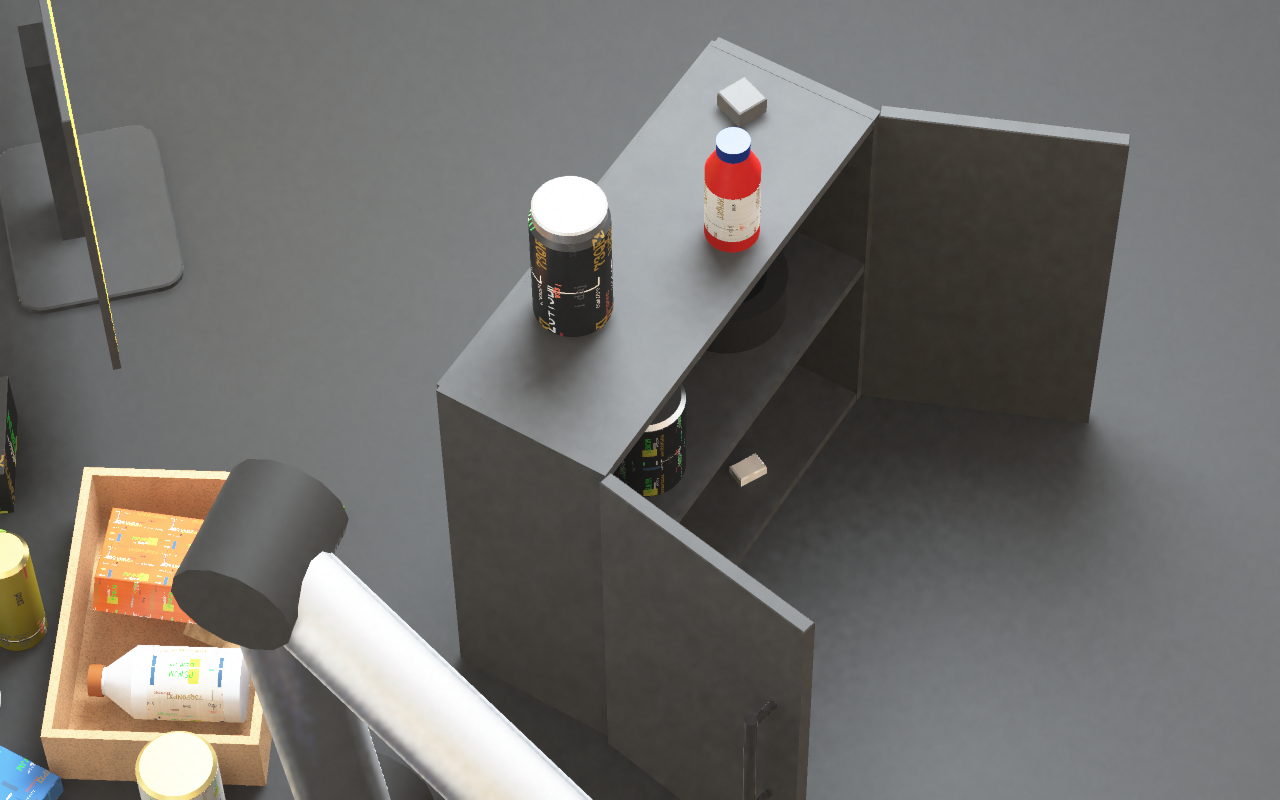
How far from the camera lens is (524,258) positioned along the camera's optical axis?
386.7 cm

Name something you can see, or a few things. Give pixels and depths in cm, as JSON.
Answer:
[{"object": "monitor", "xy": [54, 210], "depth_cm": 389.7}]

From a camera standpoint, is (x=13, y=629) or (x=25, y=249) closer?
(x=13, y=629)

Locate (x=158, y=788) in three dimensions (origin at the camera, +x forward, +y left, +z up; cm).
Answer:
(338.1, 43.0, -34.7)

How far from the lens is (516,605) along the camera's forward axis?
11.302ft

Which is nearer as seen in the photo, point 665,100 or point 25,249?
point 665,100

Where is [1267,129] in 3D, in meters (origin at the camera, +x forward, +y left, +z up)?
(3.957, -0.656, 0.283)

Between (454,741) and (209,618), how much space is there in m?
0.217

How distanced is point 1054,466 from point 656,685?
1.820 feet

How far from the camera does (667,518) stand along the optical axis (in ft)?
10.357

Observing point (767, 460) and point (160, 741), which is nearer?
point (160, 741)

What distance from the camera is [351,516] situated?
368.3 cm

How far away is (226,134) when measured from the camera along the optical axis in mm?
3967

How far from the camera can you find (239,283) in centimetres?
385.2

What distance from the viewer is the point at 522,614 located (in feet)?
11.324

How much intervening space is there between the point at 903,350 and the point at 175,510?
2.376 feet

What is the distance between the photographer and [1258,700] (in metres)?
3.551

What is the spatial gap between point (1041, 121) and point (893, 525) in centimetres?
53.8
